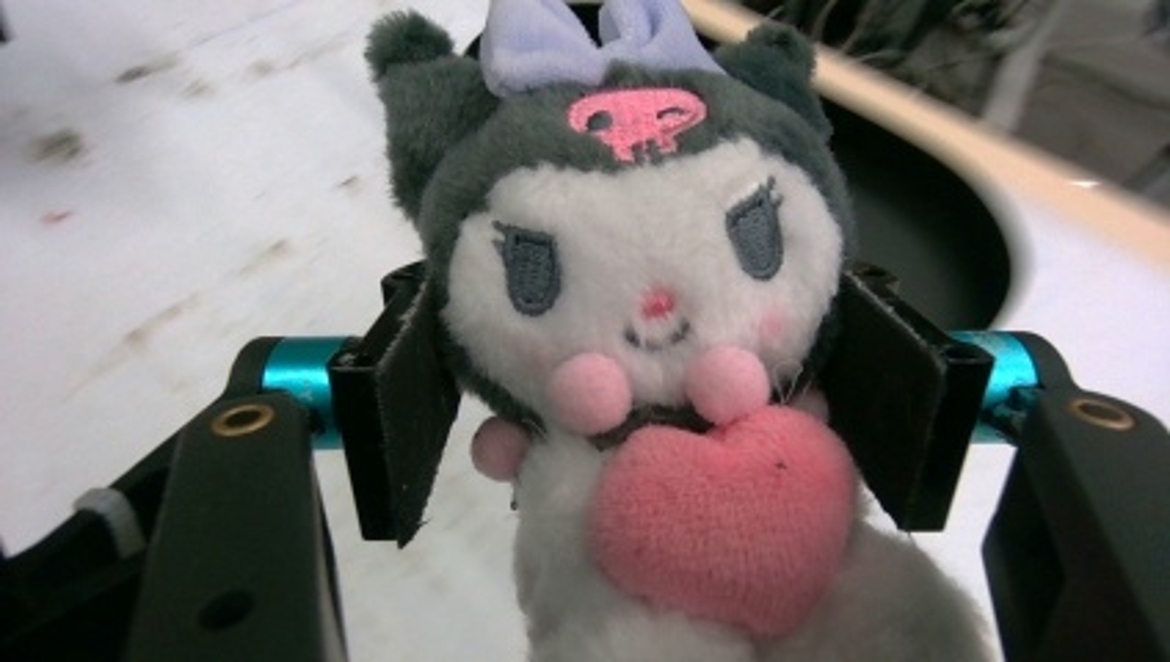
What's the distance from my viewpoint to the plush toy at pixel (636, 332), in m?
about 0.08 m
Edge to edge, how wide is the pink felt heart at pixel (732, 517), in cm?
about 3 cm
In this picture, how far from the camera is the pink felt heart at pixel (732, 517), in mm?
about 70 mm
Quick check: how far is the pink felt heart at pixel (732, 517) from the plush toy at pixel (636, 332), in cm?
about 3 cm
